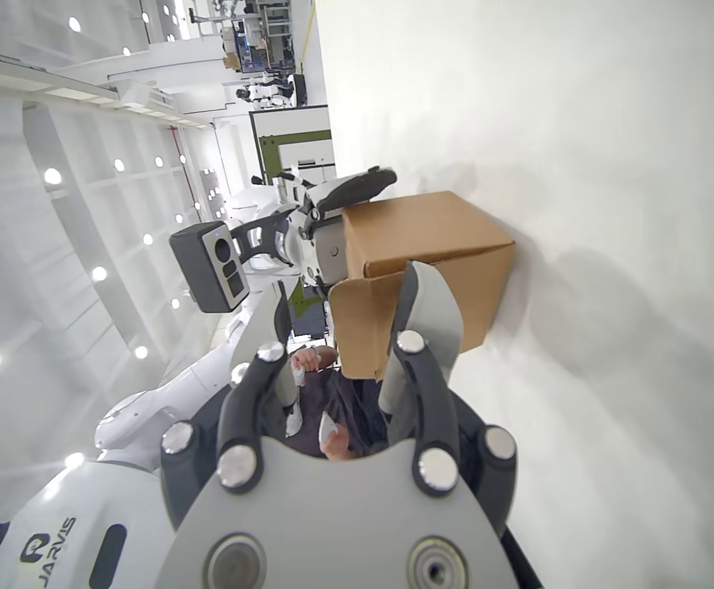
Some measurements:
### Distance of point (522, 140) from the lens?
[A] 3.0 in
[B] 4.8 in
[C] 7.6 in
B

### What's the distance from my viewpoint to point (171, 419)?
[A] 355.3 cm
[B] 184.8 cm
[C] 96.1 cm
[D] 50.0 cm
D

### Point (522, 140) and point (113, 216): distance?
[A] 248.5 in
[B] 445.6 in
A

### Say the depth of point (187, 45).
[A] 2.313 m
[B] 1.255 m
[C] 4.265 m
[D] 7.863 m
C

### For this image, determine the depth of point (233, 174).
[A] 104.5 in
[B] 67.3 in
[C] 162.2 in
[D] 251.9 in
D

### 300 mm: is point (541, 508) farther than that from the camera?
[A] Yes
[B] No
B

